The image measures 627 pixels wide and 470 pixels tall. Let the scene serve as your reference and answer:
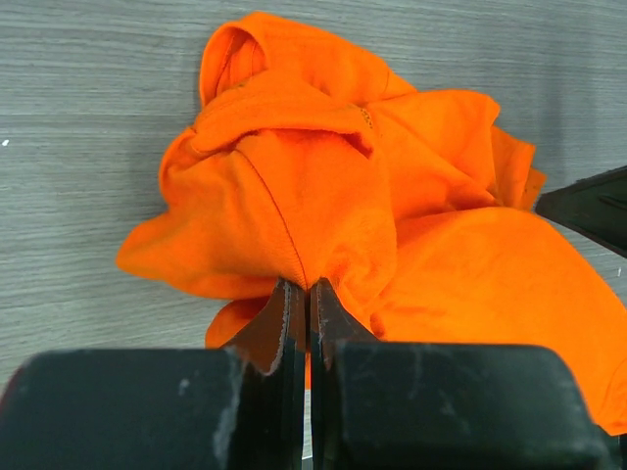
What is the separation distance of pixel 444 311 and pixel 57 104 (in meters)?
0.266

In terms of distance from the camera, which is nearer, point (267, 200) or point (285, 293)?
point (285, 293)

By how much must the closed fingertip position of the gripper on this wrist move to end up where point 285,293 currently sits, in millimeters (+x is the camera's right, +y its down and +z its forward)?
(-6, -1, -29)

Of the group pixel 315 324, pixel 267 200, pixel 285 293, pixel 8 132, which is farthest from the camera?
pixel 8 132

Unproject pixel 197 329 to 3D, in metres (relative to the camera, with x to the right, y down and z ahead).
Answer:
(-0.071, 0.056, 0.234)

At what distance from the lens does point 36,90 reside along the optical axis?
20.0 cm

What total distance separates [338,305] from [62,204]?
0.583 ft

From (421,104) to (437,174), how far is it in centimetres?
4.7

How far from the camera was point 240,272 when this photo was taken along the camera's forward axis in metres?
0.152

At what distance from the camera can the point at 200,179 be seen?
158 mm

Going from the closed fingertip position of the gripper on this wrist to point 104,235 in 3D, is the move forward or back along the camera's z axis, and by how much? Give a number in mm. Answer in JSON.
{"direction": "forward", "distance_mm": 65}

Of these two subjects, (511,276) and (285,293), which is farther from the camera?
(511,276)

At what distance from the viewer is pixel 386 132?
23.5cm

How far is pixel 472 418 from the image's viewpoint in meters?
0.031

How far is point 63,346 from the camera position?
21.0cm

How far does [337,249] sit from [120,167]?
0.146 m

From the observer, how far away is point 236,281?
0.510 ft

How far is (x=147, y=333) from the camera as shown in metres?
0.224

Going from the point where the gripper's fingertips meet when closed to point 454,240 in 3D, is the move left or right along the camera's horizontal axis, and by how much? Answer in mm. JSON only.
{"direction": "right", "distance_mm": 97}

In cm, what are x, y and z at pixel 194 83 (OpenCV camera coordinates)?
(-7.1, -9.1, 22.6)

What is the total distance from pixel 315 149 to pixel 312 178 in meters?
0.018

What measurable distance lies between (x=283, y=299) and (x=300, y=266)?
0.066 feet

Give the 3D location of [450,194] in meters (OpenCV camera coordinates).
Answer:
(0.095, -0.030, 0.267)

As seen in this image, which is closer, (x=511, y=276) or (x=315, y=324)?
(x=315, y=324)

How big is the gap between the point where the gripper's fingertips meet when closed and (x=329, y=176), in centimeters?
4.4

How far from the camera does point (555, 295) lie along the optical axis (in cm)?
30.3

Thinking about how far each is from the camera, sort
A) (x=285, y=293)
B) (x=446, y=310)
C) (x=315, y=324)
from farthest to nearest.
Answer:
(x=446, y=310), (x=285, y=293), (x=315, y=324)
